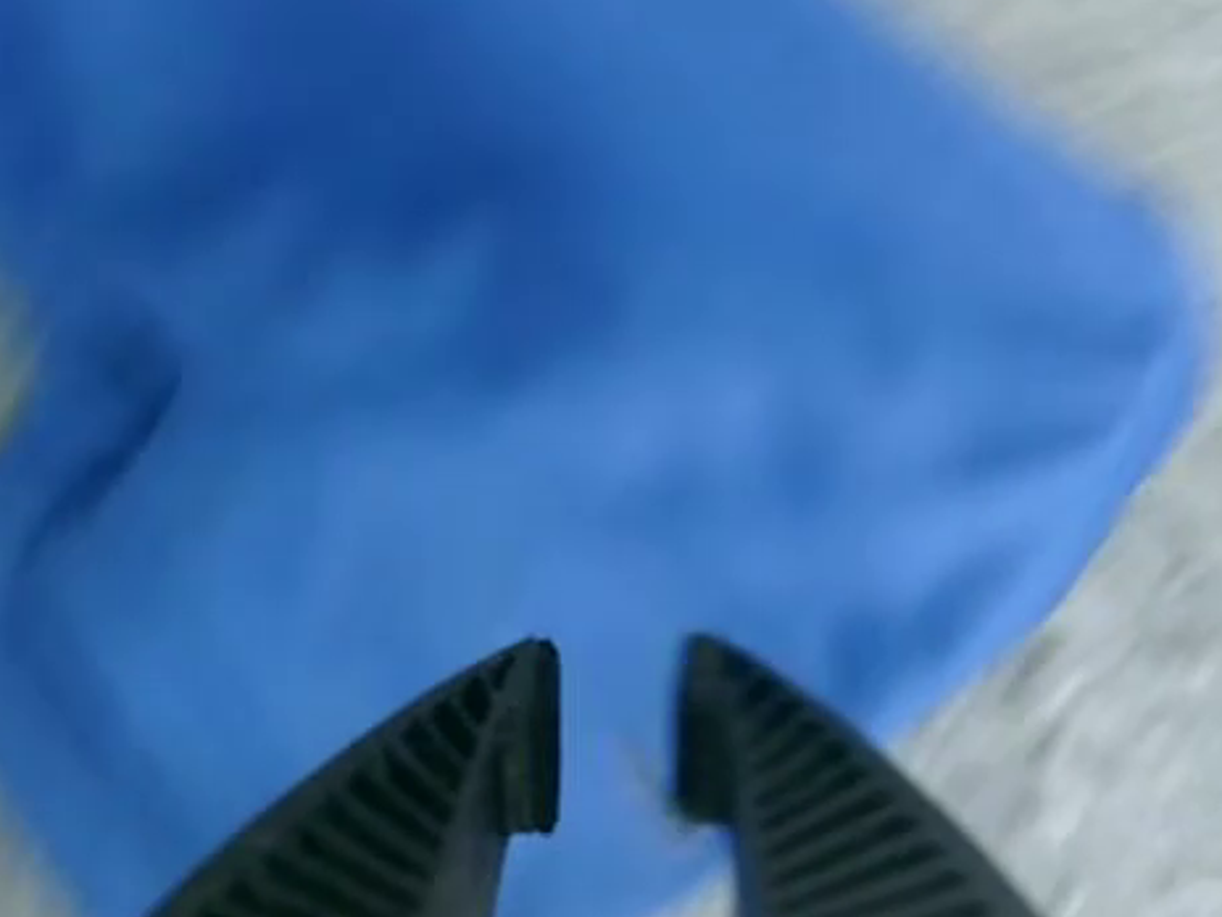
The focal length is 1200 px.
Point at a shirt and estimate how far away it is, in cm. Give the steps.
Position in the image: (504, 296)
Edges: (19, 420), (1189, 420)
Apparent span = 1189 - 19 = 1170 px
True span ≈ 22.1 cm
Depth = focal length × true span / apparent span = 1200 × 22.1 / 1170 = 22.7 cm
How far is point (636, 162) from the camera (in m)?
0.232
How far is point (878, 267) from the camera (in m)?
0.235
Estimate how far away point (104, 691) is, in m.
0.202
